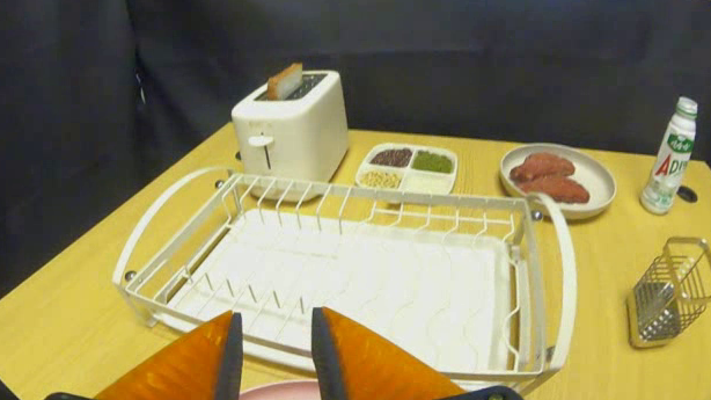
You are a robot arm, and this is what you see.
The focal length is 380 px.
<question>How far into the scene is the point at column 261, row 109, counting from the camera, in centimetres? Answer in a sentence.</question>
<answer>The depth of the point at column 261, row 109 is 49.7 cm.</answer>
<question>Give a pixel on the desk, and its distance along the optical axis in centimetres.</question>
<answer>column 68, row 320, 33.6 cm</answer>
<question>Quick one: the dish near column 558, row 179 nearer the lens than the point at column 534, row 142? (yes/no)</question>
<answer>yes</answer>
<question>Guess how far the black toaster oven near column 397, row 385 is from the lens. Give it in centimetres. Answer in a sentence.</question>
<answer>I can't find the black toaster oven in this picture.</answer>
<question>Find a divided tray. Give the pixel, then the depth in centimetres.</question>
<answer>column 409, row 167, 62.9 cm</answer>
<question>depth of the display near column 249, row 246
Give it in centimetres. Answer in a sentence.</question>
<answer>I can't spot any display.</answer>
